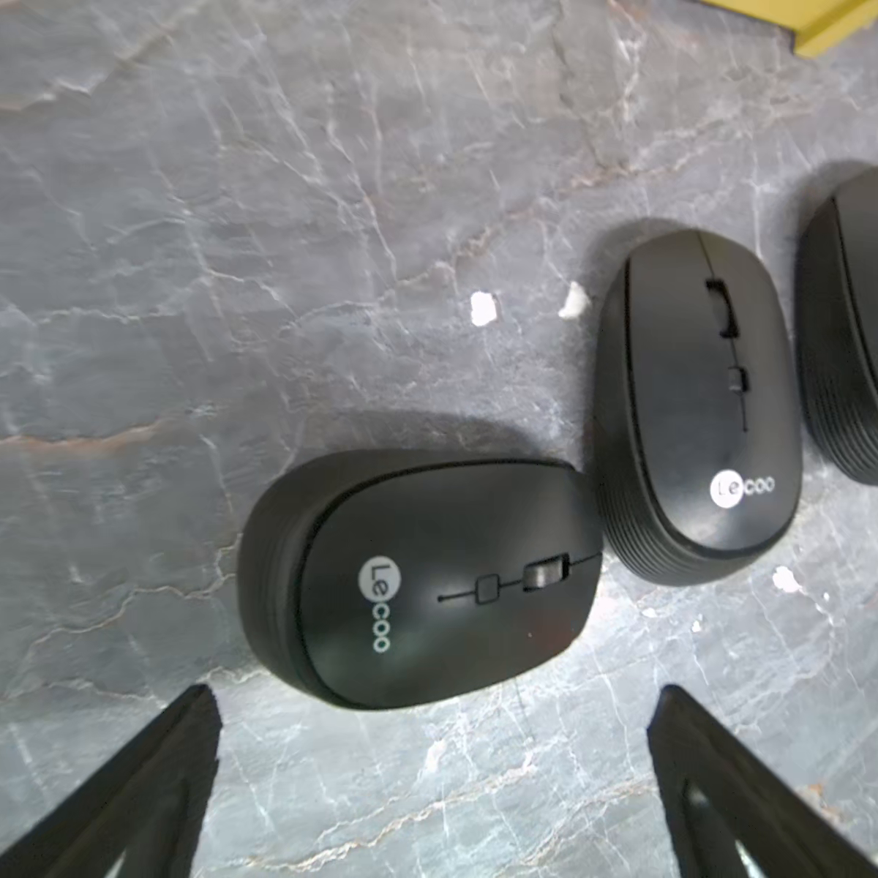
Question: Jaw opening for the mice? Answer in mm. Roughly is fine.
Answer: about 58 millimetres

